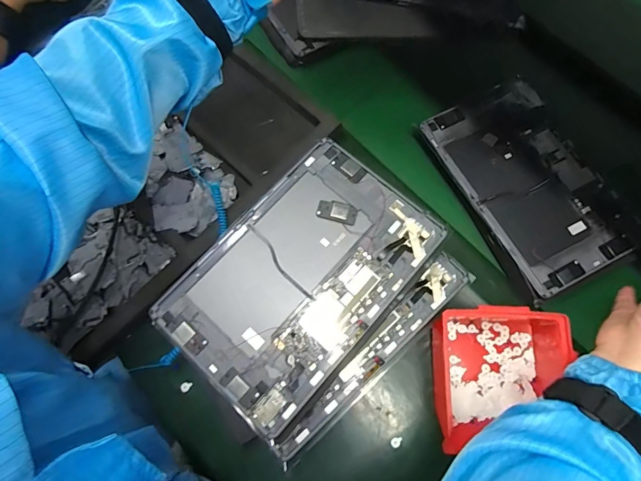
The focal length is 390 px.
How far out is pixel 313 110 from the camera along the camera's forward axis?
503 millimetres

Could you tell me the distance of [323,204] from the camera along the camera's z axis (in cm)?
40.4

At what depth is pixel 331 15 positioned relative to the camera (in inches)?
15.07

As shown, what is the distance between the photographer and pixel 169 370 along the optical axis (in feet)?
1.423

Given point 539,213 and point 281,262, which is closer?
point 281,262

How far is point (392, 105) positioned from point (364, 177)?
0.536ft

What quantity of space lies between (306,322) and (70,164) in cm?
23.0

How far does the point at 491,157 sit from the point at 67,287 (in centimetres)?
51.2

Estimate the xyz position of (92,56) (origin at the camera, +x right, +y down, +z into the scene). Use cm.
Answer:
(-17.7, -14.3, 30.4)

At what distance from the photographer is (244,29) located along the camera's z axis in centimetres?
36.4

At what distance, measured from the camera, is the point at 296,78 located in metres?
0.552

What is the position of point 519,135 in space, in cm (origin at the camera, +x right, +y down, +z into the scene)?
(24.9, -13.1, 48.9)

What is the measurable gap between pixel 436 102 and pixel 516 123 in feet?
0.339

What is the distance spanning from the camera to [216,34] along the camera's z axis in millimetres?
361

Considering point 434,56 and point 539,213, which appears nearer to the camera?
point 539,213

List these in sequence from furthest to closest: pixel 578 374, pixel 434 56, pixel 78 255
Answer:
pixel 434 56 → pixel 78 255 → pixel 578 374

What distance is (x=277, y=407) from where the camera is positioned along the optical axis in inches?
13.65

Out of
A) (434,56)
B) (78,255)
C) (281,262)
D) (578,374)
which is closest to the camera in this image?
(578,374)

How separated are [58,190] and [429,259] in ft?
1.035

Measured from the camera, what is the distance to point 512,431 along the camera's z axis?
29.3 centimetres

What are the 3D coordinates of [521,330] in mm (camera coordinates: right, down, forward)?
(221, 99, 429)

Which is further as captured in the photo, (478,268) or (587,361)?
(478,268)

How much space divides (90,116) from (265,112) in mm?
240
